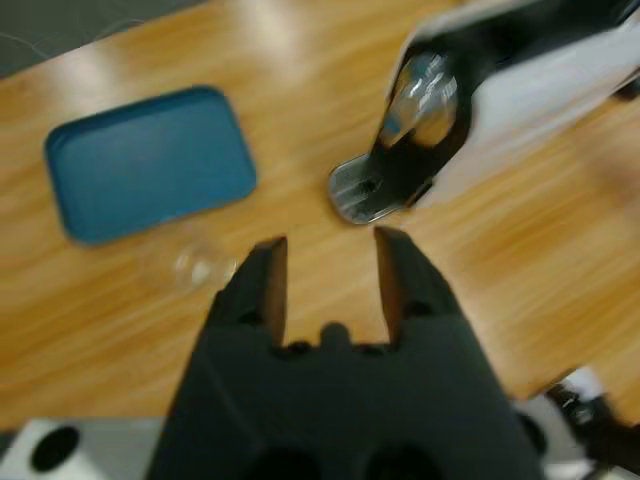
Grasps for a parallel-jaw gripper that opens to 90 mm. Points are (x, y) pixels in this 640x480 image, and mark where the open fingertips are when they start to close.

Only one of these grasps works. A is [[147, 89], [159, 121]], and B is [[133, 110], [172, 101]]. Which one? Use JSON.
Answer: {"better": "A", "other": "too_narrow"}

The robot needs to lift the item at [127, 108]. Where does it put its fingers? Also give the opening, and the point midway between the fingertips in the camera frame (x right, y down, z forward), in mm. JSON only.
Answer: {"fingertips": [[126, 95], [136, 128]], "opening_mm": 52, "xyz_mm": [-256, -193, 385]}

